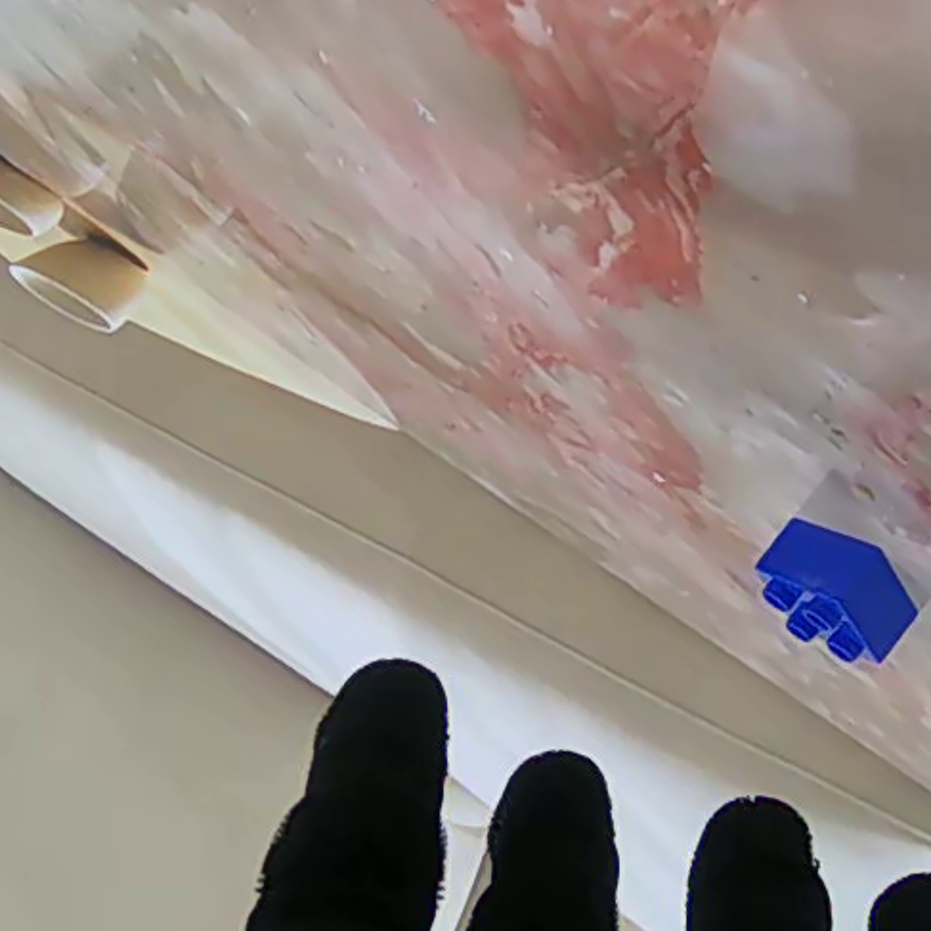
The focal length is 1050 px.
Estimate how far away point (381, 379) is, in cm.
48.5
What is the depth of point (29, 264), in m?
0.69
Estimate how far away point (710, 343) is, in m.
0.24
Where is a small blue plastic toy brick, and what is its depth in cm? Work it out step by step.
Location: (826, 576)
Opposite edges: (764, 556), (906, 627)
Apparent size = sqrt((906 - 764)^2 + (627 - 556)^2) = 159 px
True size: about 4.1 cm
Depth = focal length * true size / apparent size = 1050 * 4.1 / 159 = 27.1 cm
